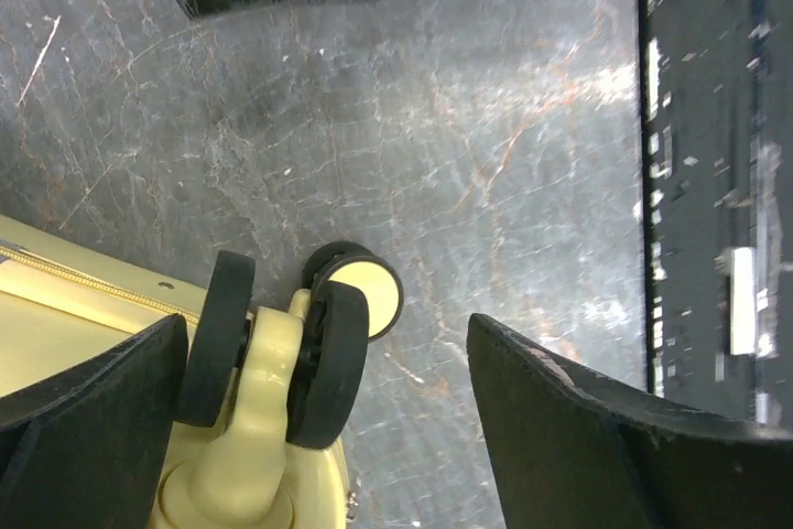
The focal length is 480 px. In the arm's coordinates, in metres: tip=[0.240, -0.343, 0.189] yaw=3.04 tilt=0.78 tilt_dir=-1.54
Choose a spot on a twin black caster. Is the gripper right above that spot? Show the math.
Twin black caster: at (344, 303)
Where the gripper would land: (327, 325)
Error right in the picture: about 0.005 m
Error up in the picture: about 0.008 m
Picture right, in the arm's axes = (cos(yaw), sin(yaw)) = (cos(3.04), sin(3.04)) = (-0.995, 0.101)
Picture up, in the arm's axes = (-sin(yaw), cos(yaw)) = (-0.101, -0.995)
Move = error right * picture right + error up * picture up = 0.005 * (-0.995, 0.101) + 0.008 * (-0.101, -0.995) = (-0.006, -0.007) m
Goal = tip + move = (0.240, -0.343) + (-0.006, -0.007) = (0.234, -0.350) m
Length of the move = sqrt((-0.006)^2 + (-0.007)^2) = 0.009 m
Lined up (within 0.02 m)? 0.009 < 0.02, so yes
